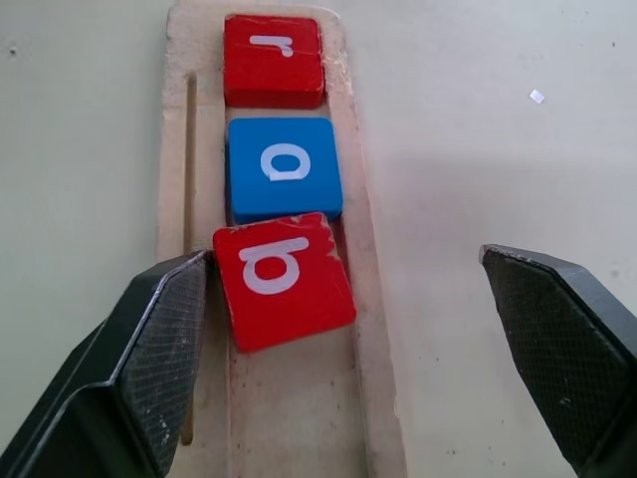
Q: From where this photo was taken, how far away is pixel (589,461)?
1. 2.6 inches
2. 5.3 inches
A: 1
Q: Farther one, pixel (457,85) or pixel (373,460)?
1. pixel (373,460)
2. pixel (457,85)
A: 2
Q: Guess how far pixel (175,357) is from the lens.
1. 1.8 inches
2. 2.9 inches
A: 2
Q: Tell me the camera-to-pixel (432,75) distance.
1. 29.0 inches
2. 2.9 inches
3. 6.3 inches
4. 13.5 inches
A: 3
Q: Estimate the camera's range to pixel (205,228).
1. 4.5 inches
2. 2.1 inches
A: 1
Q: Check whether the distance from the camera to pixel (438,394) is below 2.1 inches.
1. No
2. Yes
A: 1
